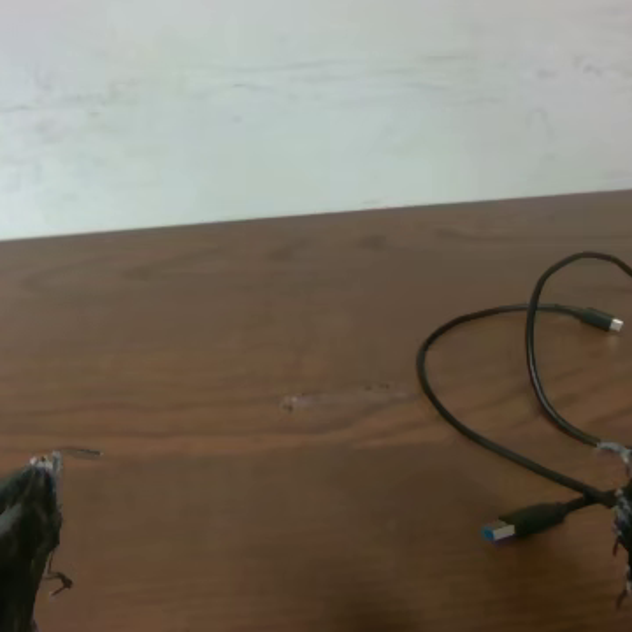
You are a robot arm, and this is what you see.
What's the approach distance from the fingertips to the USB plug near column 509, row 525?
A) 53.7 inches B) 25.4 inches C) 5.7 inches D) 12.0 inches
C
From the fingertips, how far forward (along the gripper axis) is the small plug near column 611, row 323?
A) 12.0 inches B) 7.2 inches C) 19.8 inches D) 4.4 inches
A
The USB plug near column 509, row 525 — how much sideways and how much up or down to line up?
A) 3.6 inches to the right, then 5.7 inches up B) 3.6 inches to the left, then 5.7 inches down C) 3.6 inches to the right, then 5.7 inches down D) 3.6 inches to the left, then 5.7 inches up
C
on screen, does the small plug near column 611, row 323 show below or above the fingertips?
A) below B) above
B
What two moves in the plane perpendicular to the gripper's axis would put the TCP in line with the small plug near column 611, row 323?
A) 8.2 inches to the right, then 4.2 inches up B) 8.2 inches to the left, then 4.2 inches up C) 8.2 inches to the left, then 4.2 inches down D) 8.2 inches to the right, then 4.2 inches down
D
